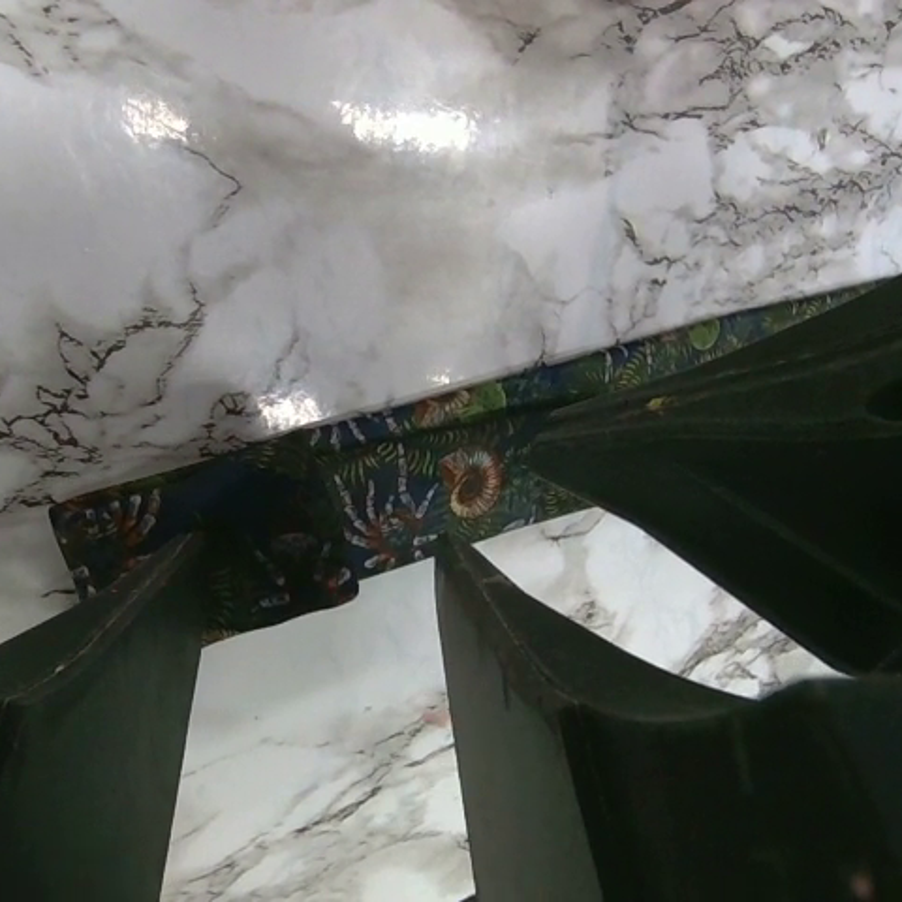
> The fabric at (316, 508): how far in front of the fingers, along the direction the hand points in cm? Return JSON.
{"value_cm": 2.2}
